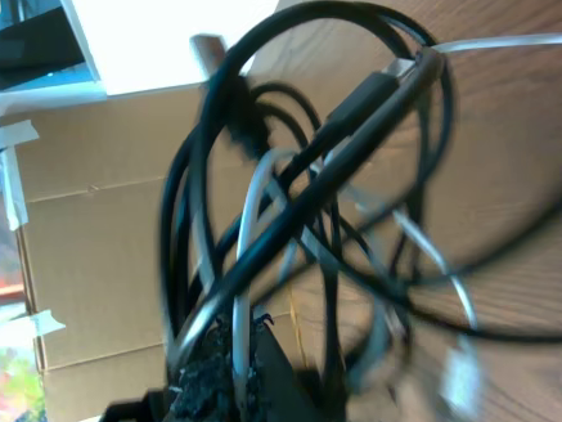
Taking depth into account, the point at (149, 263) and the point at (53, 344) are 0.278 m apart.
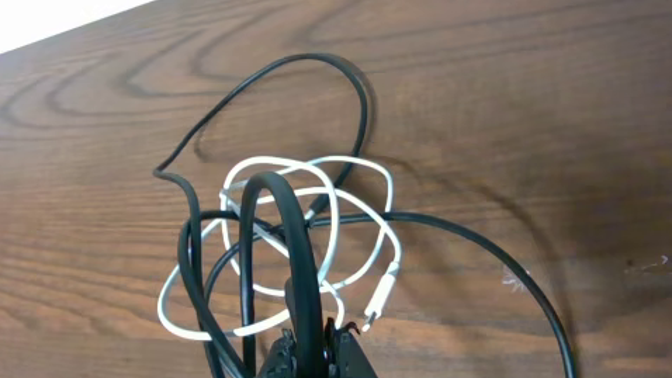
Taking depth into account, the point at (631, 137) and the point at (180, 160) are 0.314 m apart.
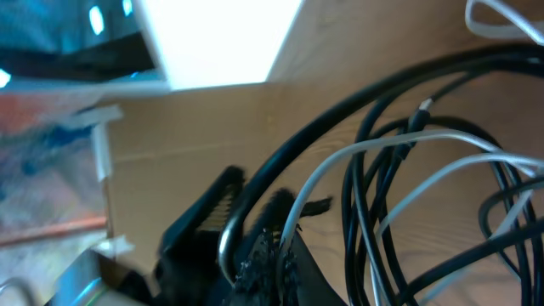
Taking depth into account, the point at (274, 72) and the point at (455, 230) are 0.728 m apart.
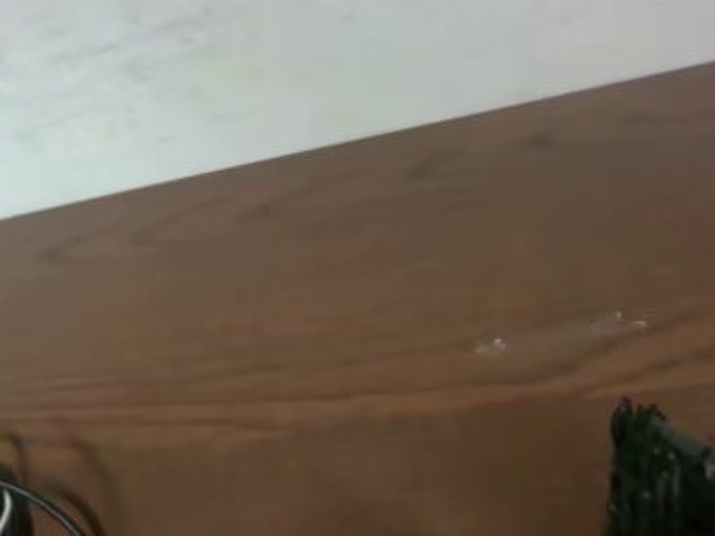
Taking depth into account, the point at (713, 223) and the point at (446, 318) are 0.164 m apart.
